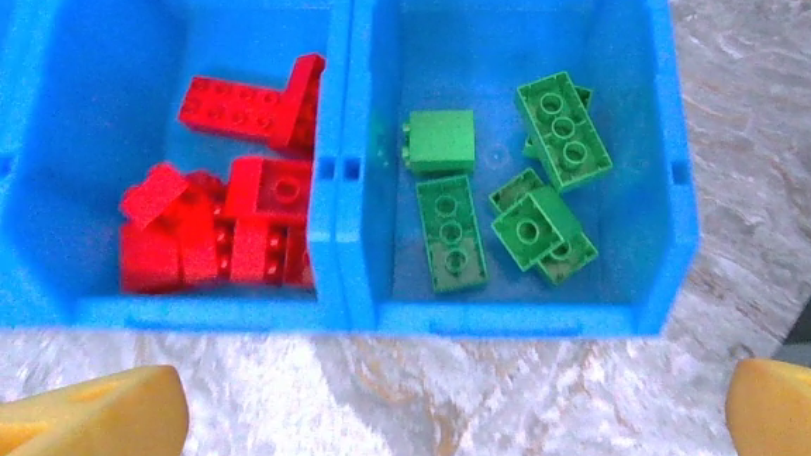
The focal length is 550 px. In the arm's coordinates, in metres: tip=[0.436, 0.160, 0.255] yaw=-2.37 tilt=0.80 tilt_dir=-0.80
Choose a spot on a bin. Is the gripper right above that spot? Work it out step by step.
Bin: at (340, 54)
Where the gripper would land: (459, 388)
Error right in the image ≈ -0.052 m
Error up in the image ≈ 0.145 m
Image right, in the arm's axes = (cos(yaw), sin(yaw)) = (cos(-2.37), sin(-2.37)) = (-0.717, -0.697)
Image up, in the arm's axes = (-sin(yaw), cos(yaw)) = (0.697, -0.717)
Move = error right × image right + error up × image up = -0.052 × (-0.717, -0.697) + 0.145 × (0.697, -0.717) = (0.138, -0.068) m
Target = tip + move = (0.436, 0.160) + (0.138, -0.068) = (0.574, 0.092) m
Distance to move = √(0.138² + (-0.068)²) = 0.154 m
Lined up (within 0.02 m)? 0.154 ≥ 0.02, so no
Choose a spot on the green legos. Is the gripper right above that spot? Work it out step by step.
Green legos: at (530, 232)
Where the gripper would land: (459, 388)
Error right in the image ≈ 0.041 m
Error up in the image ≈ 0.080 m
Image right, in the arm's axes = (cos(yaw), sin(yaw)) = (cos(-2.37), sin(-2.37)) = (-0.717, -0.697)
Image up, in the arm's axes = (-sin(yaw), cos(yaw)) = (0.697, -0.717)
Move = error right × image right + error up × image up = 0.041 × (-0.717, -0.697) + 0.080 × (0.697, -0.717) = (0.026, -0.086) m
Target = tip + move = (0.436, 0.160) + (0.026, -0.086) = (0.462, 0.074) m
Distance to move = √(0.026² + (-0.086)²) = 0.090 m
Lined up (within 0.02 m)? 0.090 ≥ 0.02, so no
